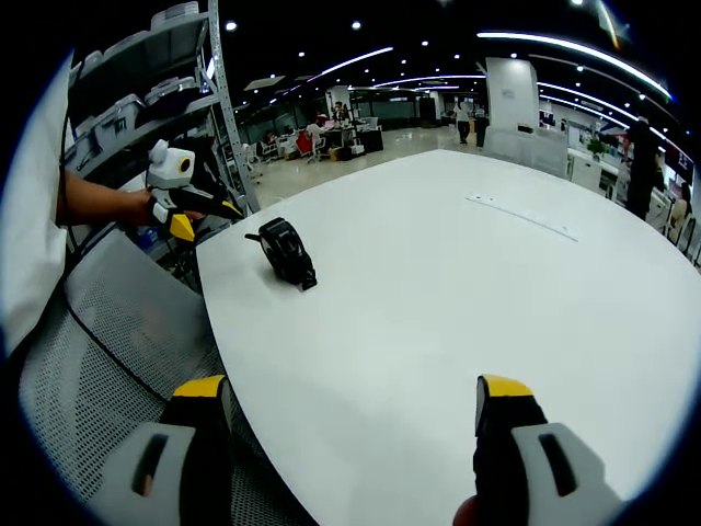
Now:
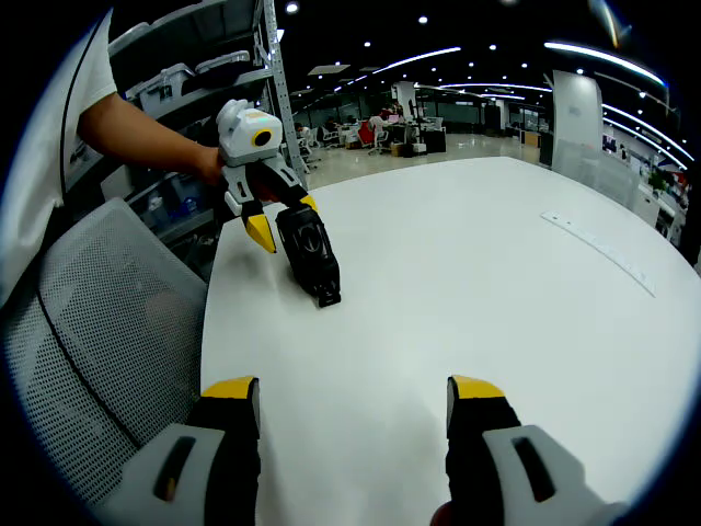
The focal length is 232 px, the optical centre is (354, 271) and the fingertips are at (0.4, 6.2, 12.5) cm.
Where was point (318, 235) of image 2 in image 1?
[294, 238]
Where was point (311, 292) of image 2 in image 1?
[293, 281]
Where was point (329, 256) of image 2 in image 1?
[303, 253]
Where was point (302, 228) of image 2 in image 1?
[282, 235]
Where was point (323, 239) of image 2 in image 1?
[298, 241]
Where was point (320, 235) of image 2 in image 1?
[295, 238]
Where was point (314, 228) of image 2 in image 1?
[291, 234]
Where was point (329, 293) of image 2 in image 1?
[309, 278]
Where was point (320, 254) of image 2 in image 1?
[297, 252]
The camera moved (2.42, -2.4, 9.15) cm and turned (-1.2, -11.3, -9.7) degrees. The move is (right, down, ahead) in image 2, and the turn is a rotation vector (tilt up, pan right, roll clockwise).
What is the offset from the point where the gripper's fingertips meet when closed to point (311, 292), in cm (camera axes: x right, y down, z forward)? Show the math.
In image 1: (293, 281)
Lens distortion: small
With the camera's turn undone = (293, 281) rotated by (1.2, 11.3, 9.7) degrees = (340, 270)
Parallax in x = 340 − 311 = 29 px
Pixels from centre = 340 − 354 = -14 px
Depth = (focal length × move right − pixels from centre × move ahead) ÷ parallax = (232 × 2.42 − (-14) × 9.15) ÷ 29 = (561.44 − (-128.1)) ÷ 29 = 689.54 ÷ 29 = 23.8 cm
Right of the camera = (x − centre x) × depth ÷ focal length = (311 − 354) × 23.8 ÷ 232 = -4.4 cm
Down from the camera = (y − centre y) × depth ÷ focal length = (292 − 271) × 23.8 ÷ 232 = 2.2 cm
Offset = (right, down, depth) − fingertips = (-4.4, 2.2, 23.8) − (0.4, 6.2, 12.5) = (-4.8, -4.0, 11.3) cm
If I closed now, would that point be between the fingertips? no
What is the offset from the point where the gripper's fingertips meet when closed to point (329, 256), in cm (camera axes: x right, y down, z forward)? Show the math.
In image 1: (303, 253)
Lens distortion: small
With the camera's turn undone = (303, 253) rotated by (1.2, 11.3, 9.7) degrees = (353, 244)
Parallax in x = 353 − 329 = 24 px
Pixels from centre = 353 − 354 = -1 px
Depth = (focal length × move right − pixels from centre × move ahead) ÷ parallax = (232 × 2.42 − (-1) × 9.15) ÷ 24 = (561.44 − (-9.15)) ÷ 24 = 570.59 ÷ 24 = 23.8 cm
Right of the camera = (x − centre x) × depth ÷ focal length = (329 − 354) × 23.8 ÷ 232 = -2.6 cm
Down from the camera = (y − centre y) × depth ÷ focal length = (256 − 271) × 23.8 ÷ 232 = -1.5 cm
Offset = (right, down, depth) − fingertips = (-2.6, -1.5, 23.8) − (0.4, 6.2, 12.5) = (-3.0, -7.7, 11.3) cm
If I closed now, would that point be between the fingertips? no
